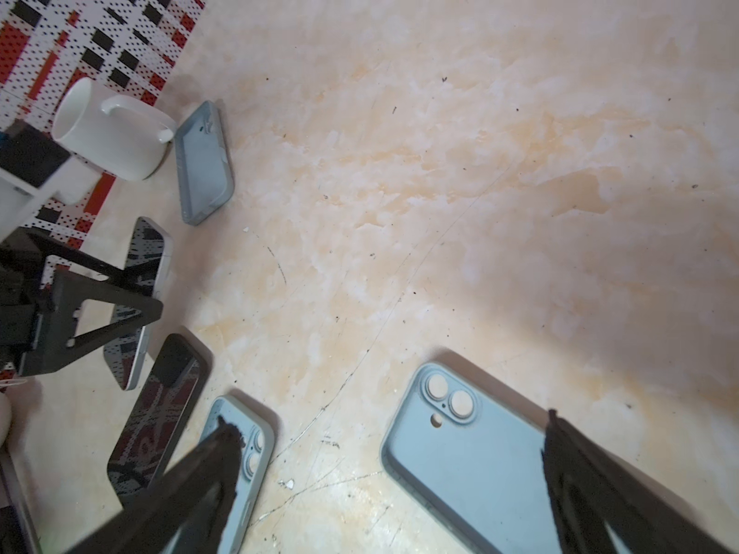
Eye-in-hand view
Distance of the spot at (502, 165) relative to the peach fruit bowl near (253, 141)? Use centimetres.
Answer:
Not visible.
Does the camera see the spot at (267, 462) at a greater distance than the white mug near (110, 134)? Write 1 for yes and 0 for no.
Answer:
0
